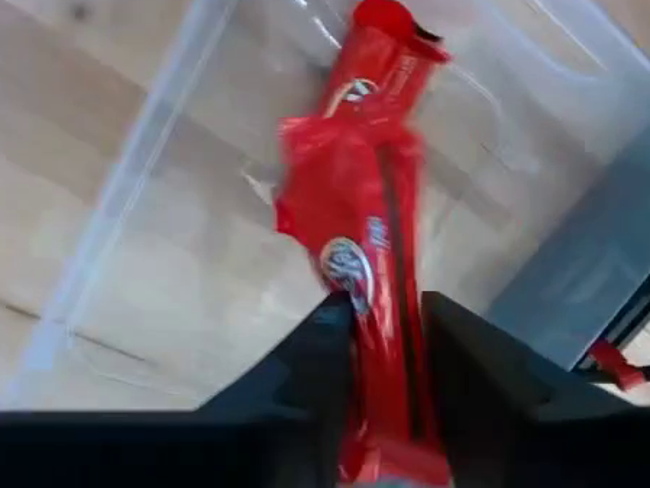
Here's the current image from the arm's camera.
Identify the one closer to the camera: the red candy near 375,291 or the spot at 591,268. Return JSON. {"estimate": "red candy near 375,291"}
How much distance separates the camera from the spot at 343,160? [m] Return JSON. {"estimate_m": 0.100}
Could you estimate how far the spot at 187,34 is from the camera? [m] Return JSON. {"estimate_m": 0.154}
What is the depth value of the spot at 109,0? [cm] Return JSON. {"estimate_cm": 14.6}
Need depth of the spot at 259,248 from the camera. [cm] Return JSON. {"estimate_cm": 19.0}
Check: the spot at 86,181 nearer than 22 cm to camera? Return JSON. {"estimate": true}
